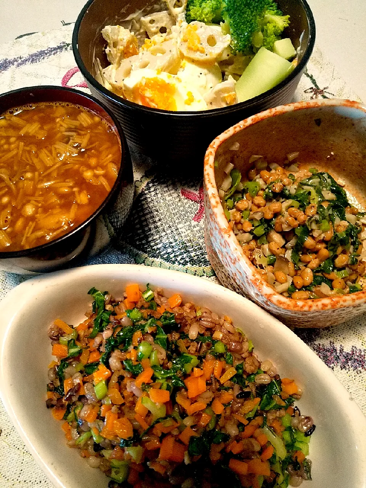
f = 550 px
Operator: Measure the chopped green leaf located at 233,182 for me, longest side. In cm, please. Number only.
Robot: 1.9
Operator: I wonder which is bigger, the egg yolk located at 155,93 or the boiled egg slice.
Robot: boiled egg slice
